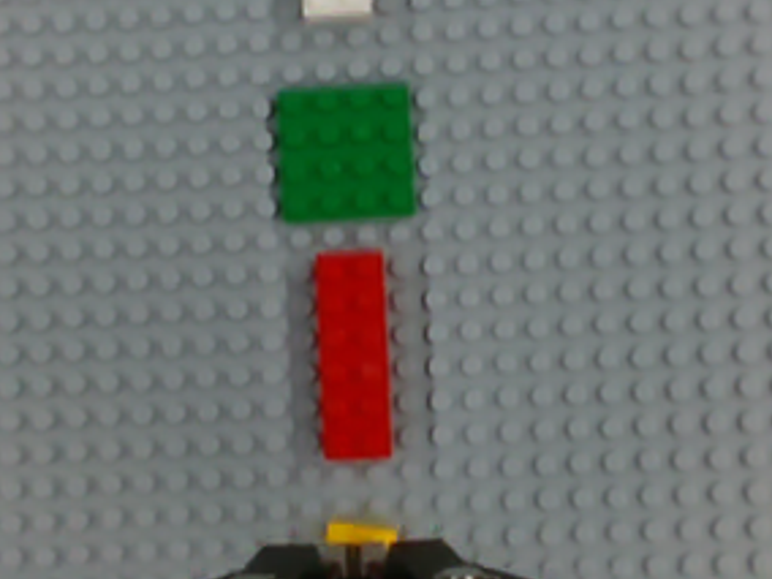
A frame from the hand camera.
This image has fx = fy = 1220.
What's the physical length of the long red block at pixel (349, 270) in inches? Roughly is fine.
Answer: Approx. 2 inches
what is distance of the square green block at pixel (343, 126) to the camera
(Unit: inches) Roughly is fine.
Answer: Approx. 11 inches
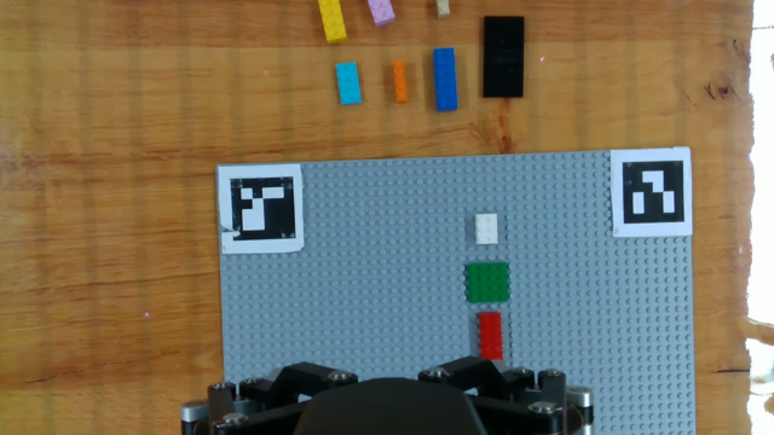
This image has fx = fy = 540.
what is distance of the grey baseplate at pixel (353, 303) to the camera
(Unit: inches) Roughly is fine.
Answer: Approx. 17 inches
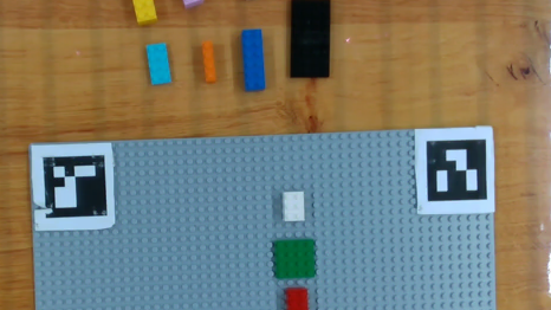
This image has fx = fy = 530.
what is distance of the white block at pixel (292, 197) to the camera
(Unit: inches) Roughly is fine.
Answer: Approx. 17 inches
